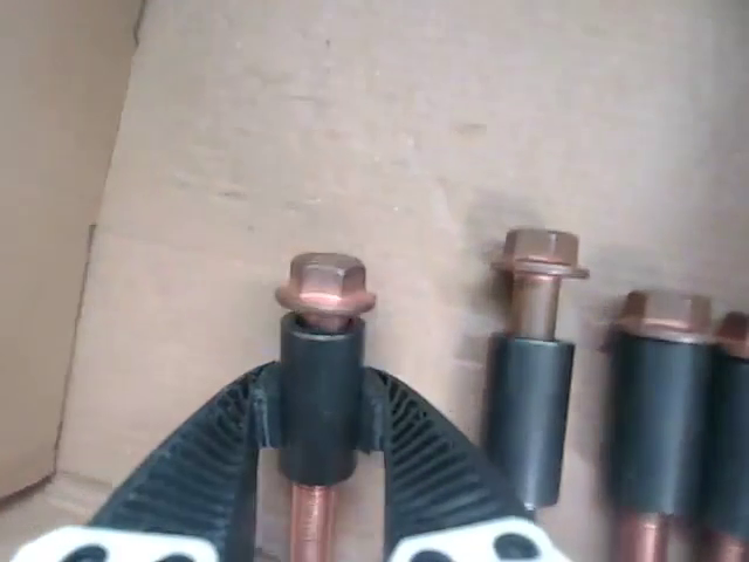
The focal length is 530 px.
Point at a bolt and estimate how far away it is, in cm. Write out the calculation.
Pixel: (540, 256)
Edges: (534, 337), (546, 230)
Size in the image = sqrt((546 - 534)**2 + (337 - 230)**2) = 108 px
Physical size ~ 2.4 cm
Depth = focal length * physical size / size in the image = 530 * 2.4 / 108 = 11.8 cm
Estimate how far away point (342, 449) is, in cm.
11.4
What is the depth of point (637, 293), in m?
0.12
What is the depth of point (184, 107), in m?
0.15
